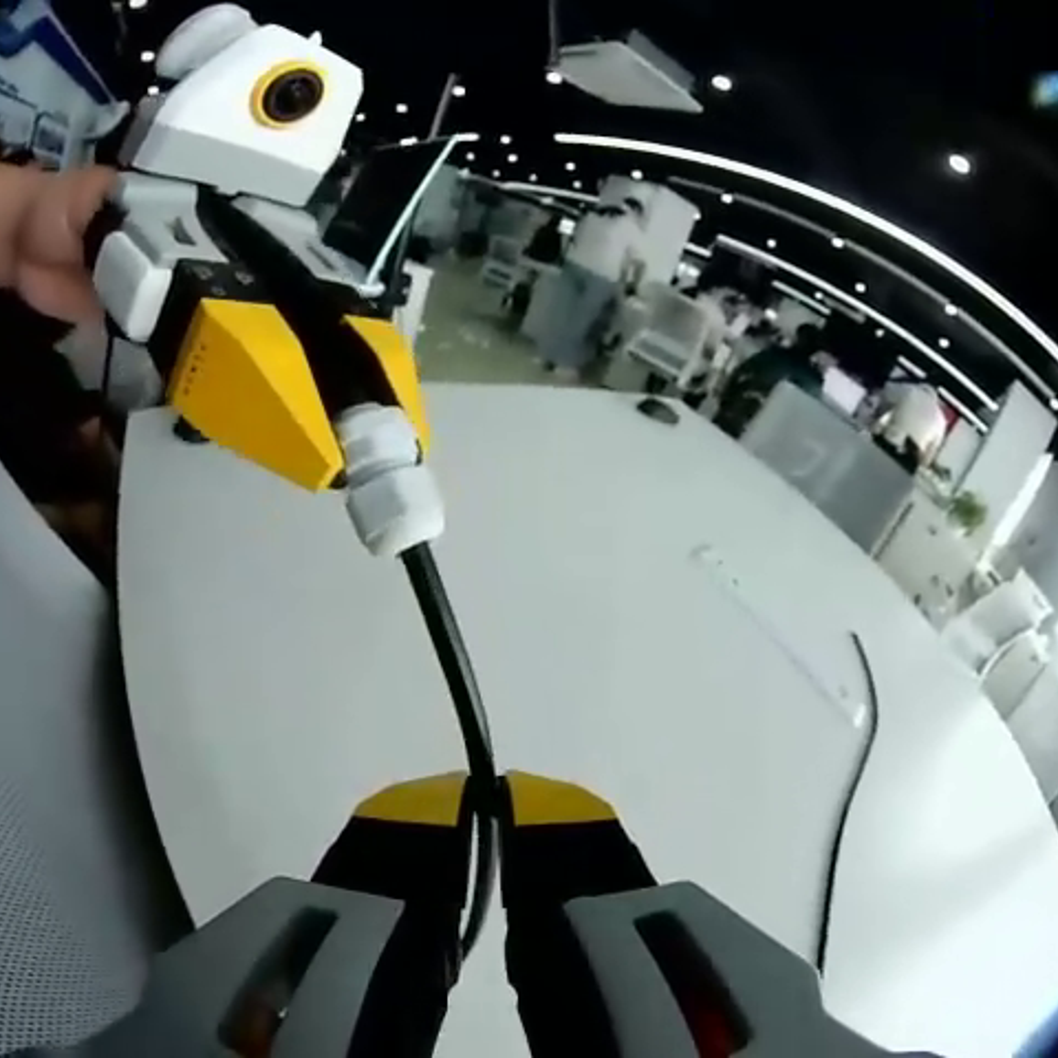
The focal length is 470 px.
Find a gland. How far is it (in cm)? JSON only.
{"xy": [393, 490], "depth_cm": 9.0}
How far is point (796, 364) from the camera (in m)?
1.919
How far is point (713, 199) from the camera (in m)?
3.623
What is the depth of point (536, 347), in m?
3.691
